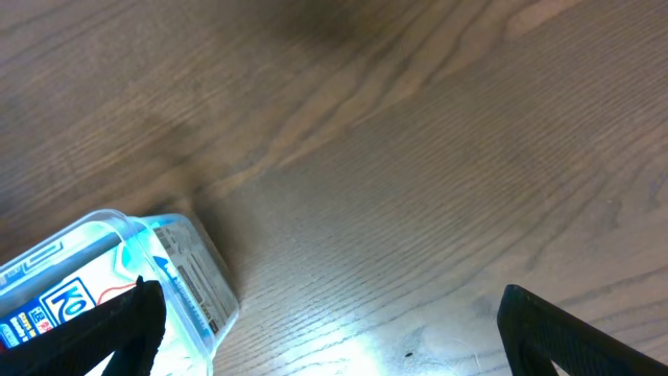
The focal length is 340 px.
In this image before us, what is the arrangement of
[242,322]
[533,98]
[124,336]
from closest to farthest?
[124,336], [533,98], [242,322]

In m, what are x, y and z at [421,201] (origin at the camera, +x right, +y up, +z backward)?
(0.077, -0.012, -0.290)

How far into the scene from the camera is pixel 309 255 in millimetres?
298

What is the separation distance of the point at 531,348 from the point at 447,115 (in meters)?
0.233

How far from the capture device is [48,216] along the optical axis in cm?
31.3

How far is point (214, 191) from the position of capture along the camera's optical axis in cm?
30.3

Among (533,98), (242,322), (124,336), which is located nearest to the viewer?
(124,336)

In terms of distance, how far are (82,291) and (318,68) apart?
0.273 meters

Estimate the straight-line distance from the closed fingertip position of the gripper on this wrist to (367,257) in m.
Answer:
0.204

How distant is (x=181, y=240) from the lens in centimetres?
27.1

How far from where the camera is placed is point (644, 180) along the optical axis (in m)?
0.277

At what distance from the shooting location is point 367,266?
0.295 meters

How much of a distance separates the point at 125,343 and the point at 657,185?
1.234 ft

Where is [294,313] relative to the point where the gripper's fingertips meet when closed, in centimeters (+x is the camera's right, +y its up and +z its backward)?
(-3.2, -7.8, -20.6)

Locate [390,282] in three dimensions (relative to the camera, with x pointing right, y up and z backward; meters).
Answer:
(0.052, -0.083, -0.294)

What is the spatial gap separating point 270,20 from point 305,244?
199 mm

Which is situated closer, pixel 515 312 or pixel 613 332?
pixel 515 312

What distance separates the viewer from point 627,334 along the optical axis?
28.2 centimetres

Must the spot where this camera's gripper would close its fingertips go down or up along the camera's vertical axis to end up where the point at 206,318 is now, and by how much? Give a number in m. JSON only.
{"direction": "down", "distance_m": 0.059}

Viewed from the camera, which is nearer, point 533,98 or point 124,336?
point 124,336

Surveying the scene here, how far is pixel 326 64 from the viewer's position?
0.959 ft

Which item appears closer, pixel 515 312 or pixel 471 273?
pixel 515 312

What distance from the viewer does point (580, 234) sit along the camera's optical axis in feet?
0.925

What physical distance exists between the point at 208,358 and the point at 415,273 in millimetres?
174

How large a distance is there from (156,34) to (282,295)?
0.850ft

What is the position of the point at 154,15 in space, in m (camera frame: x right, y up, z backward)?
(-0.158, 0.154, -0.301)

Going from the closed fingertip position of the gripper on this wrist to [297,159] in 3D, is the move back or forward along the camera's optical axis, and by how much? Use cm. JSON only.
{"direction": "forward", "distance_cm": 20.2}
